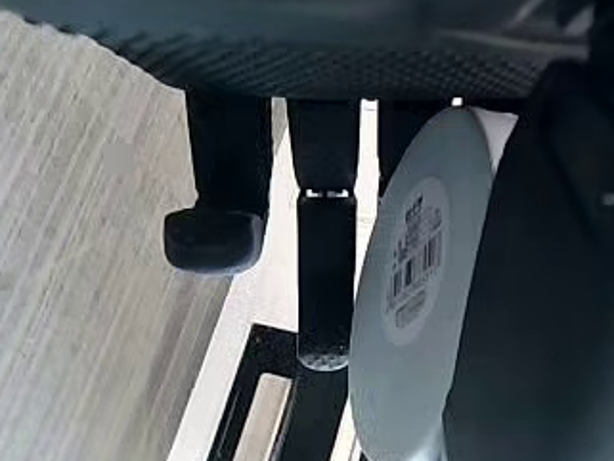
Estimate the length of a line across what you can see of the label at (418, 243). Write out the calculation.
Actual size ≈ 2.8 cm
Opposite edges: (404, 344), (428, 179)
Size in pixels = sqrt((428 - 404)^2 + (344 - 179)^2) = 167 px
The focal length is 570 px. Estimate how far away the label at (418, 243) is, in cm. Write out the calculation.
Distance = focal length * actual size / size in pixels = 570 * 2.8 / 167 = 9.6 cm
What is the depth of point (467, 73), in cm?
8.9
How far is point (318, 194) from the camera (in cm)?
15.2
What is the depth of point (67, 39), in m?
1.01
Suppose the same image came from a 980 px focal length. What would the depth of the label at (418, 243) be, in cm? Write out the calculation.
Distance = focal length * actual size / size in pixels = 980 * 2.8 / 167 = 16.4 cm
